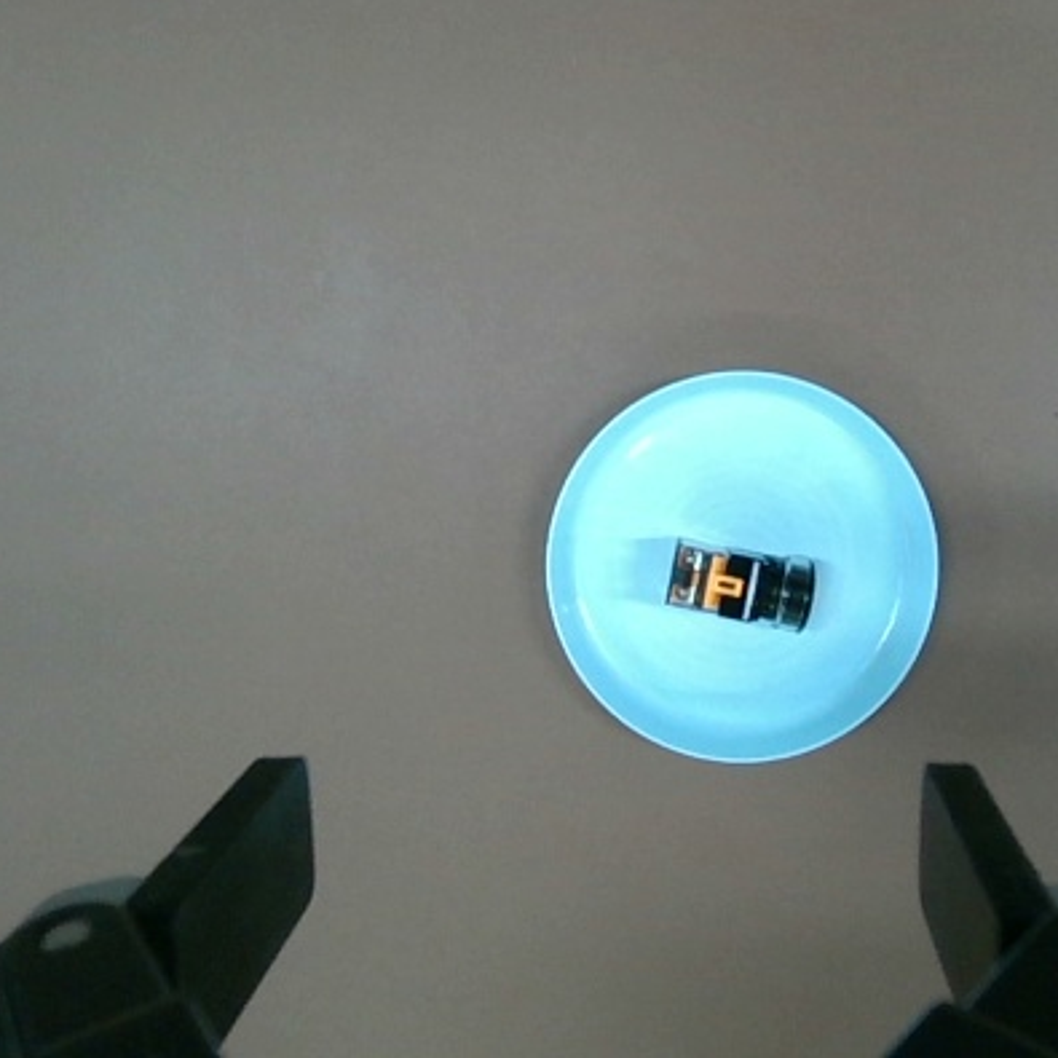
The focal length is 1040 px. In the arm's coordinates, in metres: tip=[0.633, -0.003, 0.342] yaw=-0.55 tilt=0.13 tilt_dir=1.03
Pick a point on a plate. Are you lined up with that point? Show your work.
Plate: at (620, 660)
Going straight down, the gripper lands at: (662, 590)
Error right in the image ≈ -0.022 m
Error up in the image ≈ -0.036 m
Image right, in the arm's axes = (cos(yaw), sin(yaw)) = (cos(-0.55), sin(-0.55)) = (0.853, -0.523)
Image up, in the arm's axes = (-sin(yaw), cos(yaw)) = (0.523, 0.853)
Move = error right · image right + error up · image up = -0.022 · (0.853, -0.523) + (-0.036) · (0.523, 0.853) = (-0.038, -0.019) m
Goal = tip + move = (0.633, -0.003) + (-0.038, -0.019) = (0.595, -0.022) m
Distance to move = √((-0.038)² + (-0.019)²) = 0.042 m
Lined up (within 0.02 m)? 0.042 ≥ 0.02, so no
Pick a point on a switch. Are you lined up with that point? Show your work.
Switch: at (740, 587)
Going straight down, the gripper lands at: (662, 590)
Error right in the image ≈ 0.036 m
Error up in the image ≈ 0.002 m
Image right, in the arm's axes = (cos(yaw), sin(yaw)) = (cos(-0.55), sin(-0.55)) = (0.853, -0.523)
Image up, in the arm's axes = (-sin(yaw), cos(yaw)) = (0.523, 0.853)
Move = error right · image right + error up · image up = 0.036 · (0.853, -0.523) + 0.002 · (0.523, 0.853) = (0.032, -0.017) m
Goal = tip + move = (0.633, -0.003) + (0.032, -0.017) = (0.665, -0.020) m
Distance to move = √(0.032² + (-0.017)²) = 0.036 m
Lined up (within 0.02 m)? 0.036 ≥ 0.02, so no
